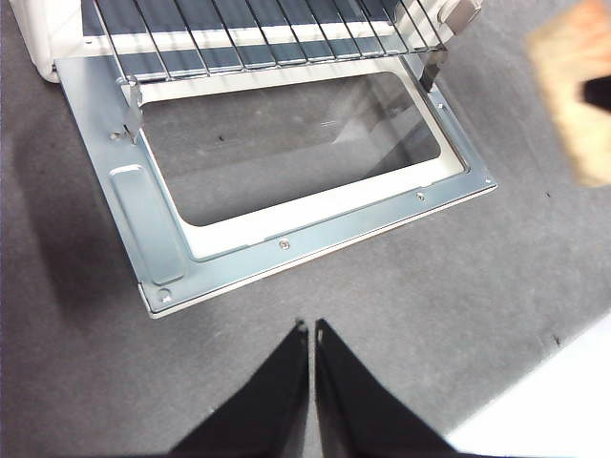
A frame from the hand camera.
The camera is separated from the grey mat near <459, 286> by 36 centimeters.
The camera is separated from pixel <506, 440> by 32 centimeters.
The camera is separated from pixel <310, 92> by 38 centimeters.
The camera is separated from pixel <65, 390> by 22 centimeters.
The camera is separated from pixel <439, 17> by 39 centimeters.
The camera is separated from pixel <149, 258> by 23 centimeters.
